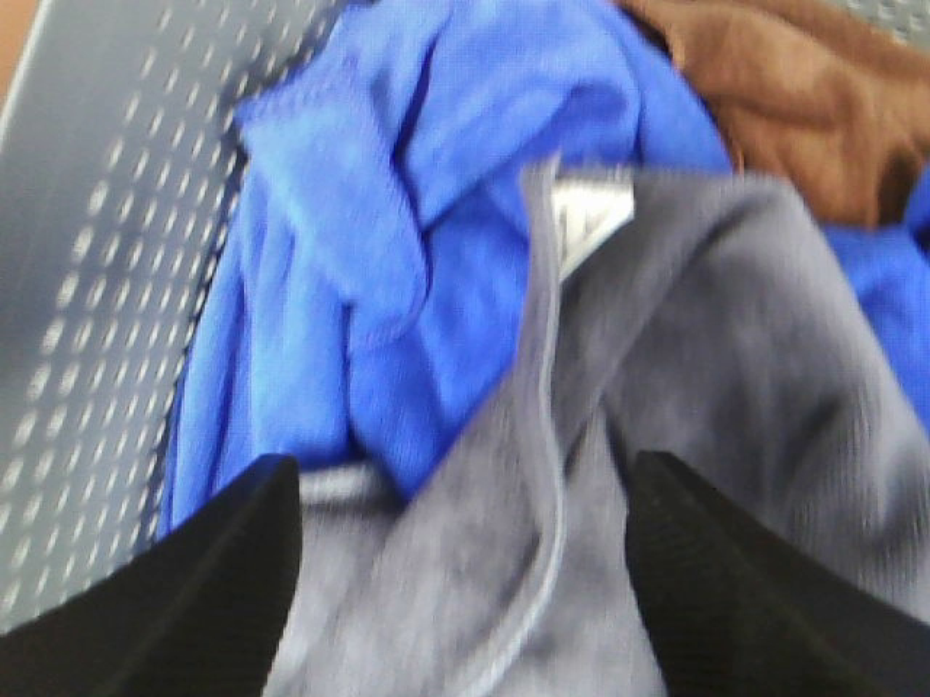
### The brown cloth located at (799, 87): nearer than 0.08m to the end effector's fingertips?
No.

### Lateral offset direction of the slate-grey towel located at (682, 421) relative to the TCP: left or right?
right

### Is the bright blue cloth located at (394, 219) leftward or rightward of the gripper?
left

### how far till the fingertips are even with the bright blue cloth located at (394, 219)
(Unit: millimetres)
91

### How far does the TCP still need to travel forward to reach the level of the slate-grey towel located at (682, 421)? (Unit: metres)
0.07

